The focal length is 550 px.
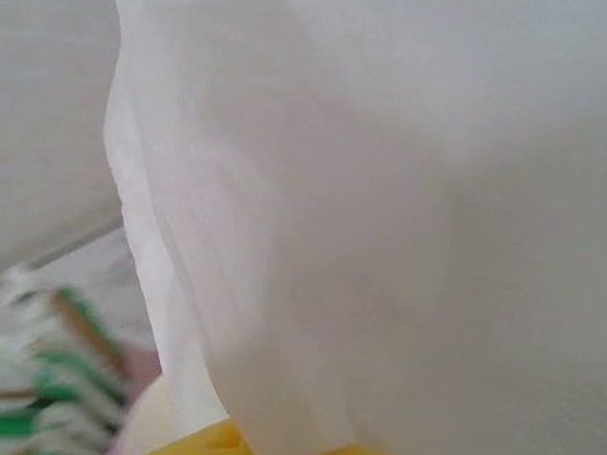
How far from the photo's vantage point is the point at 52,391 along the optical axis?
30.3 cm

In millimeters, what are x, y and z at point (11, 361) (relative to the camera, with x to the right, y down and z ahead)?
(-197, 90, 355)

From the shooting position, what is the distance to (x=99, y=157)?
1.990 ft

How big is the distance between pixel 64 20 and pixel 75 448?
0.346 metres

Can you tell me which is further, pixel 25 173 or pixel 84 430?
pixel 25 173

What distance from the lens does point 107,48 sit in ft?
1.589

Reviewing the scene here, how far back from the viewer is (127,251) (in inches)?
25.80

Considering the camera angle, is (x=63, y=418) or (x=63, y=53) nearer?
(x=63, y=418)

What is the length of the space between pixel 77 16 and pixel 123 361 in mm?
295

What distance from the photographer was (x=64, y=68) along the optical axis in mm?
496

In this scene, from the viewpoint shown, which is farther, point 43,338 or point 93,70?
point 93,70

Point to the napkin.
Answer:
(376, 176)

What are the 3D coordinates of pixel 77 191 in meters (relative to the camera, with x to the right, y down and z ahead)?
(-0.276, -0.044, 0.652)

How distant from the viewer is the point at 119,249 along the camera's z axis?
664 mm

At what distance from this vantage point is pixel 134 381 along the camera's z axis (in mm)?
355

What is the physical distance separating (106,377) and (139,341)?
0.829ft

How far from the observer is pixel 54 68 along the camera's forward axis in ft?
1.621

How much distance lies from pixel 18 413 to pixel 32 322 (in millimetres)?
63
